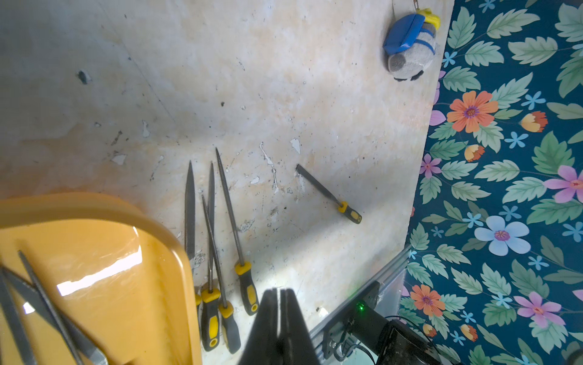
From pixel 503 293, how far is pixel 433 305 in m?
0.173

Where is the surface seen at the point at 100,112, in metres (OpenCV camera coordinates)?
(-0.116, -0.042, 0.128)

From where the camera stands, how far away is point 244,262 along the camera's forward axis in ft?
0.734

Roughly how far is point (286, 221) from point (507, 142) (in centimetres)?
54.7

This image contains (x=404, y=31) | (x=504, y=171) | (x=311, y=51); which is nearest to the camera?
(x=311, y=51)

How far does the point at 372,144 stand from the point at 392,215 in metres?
0.215

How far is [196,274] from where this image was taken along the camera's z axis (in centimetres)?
19.2

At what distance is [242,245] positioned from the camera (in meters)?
0.219

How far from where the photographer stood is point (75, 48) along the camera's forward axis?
116 millimetres

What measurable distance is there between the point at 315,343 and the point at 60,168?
0.165 meters

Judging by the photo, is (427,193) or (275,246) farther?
(427,193)

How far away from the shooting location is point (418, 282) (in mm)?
629

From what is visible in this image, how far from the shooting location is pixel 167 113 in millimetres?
151

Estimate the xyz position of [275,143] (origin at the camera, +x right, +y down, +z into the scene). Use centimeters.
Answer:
(-0.9, -4.0, 21.9)

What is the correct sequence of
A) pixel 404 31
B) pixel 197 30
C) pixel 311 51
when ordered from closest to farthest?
pixel 197 30 < pixel 311 51 < pixel 404 31

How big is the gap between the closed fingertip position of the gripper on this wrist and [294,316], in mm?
22

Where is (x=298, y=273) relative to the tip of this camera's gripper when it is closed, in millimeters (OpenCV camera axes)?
(21, 71, 197)

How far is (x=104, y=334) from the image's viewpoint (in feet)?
0.497

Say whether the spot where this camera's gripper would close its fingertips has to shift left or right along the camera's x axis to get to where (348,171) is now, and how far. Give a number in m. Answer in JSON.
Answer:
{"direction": "right", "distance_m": 0.102}

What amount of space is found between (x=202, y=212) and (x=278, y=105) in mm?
124

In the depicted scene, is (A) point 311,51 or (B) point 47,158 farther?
(A) point 311,51

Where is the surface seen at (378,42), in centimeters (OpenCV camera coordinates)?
(13.9, -19.4, 29.9)

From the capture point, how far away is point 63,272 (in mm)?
130

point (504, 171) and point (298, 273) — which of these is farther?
point (504, 171)

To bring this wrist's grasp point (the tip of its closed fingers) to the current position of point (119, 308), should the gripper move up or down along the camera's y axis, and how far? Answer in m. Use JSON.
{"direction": "down", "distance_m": 0.038}

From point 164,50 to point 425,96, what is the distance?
1.701ft

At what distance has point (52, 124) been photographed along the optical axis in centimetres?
11.7
